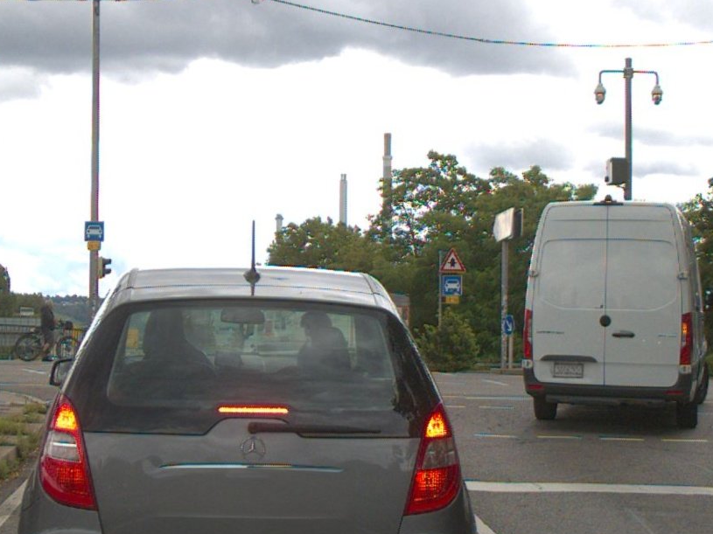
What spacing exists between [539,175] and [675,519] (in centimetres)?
5290

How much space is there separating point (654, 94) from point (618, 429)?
14.8m

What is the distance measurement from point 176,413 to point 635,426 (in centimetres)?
1292

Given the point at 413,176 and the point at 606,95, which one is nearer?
the point at 606,95

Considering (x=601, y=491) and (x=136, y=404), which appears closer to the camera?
(x=136, y=404)

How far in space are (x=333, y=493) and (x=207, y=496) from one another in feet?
1.54

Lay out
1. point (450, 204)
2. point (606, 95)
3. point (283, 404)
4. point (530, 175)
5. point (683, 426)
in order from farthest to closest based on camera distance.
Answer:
point (450, 204), point (530, 175), point (606, 95), point (683, 426), point (283, 404)

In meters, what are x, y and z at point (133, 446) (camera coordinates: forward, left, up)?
(5.00, 0.80, -0.61)

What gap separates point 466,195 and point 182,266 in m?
67.1

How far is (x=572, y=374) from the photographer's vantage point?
16.4 metres

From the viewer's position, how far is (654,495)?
11.0 meters

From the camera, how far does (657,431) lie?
16.7 meters

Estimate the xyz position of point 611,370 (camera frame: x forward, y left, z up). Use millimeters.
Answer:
(16260, -2886, -1122)

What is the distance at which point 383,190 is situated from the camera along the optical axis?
254 ft

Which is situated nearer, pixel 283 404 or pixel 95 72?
pixel 283 404

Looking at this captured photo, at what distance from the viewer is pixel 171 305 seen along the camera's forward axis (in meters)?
5.21

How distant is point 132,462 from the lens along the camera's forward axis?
5006 millimetres

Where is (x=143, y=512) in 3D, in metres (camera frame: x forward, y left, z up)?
(4.97, 0.76, -0.83)

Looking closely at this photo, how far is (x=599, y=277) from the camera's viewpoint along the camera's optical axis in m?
16.3

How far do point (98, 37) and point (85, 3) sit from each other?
3.75ft

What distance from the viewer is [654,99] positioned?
98.7ft

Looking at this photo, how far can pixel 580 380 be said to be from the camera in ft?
53.6

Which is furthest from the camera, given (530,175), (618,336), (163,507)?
(530,175)
